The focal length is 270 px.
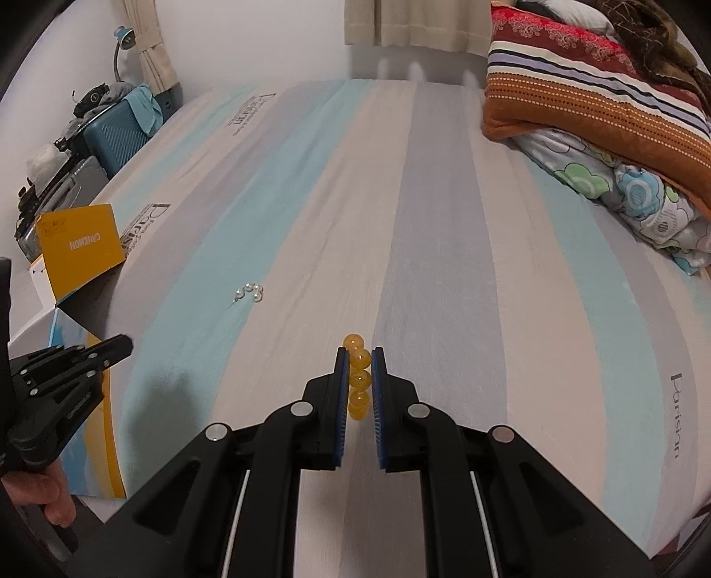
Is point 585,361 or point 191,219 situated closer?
point 585,361

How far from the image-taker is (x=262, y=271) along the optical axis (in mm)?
345

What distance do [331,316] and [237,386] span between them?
5.14 inches

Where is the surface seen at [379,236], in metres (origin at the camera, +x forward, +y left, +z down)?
(0.375, -0.022, -0.075)

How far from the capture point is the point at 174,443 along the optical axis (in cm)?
21.2

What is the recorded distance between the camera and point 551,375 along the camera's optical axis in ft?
0.808

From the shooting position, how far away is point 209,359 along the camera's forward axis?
27.1 cm

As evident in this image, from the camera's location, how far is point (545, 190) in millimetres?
460

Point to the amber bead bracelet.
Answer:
[358,378]

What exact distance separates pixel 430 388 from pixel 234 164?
0.593 meters

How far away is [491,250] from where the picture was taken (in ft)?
1.171

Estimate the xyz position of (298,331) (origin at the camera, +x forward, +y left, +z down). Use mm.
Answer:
(293, 71, 44)

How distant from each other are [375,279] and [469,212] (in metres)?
0.205

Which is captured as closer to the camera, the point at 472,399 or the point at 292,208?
the point at 472,399

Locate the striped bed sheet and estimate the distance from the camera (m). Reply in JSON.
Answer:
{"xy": [445, 249], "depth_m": 0.359}

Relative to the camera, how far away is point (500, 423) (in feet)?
0.737

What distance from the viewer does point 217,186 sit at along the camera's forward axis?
18.97 inches

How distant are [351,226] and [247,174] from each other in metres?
0.286

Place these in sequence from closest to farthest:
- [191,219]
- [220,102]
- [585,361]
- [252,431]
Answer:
[252,431] → [585,361] → [191,219] → [220,102]
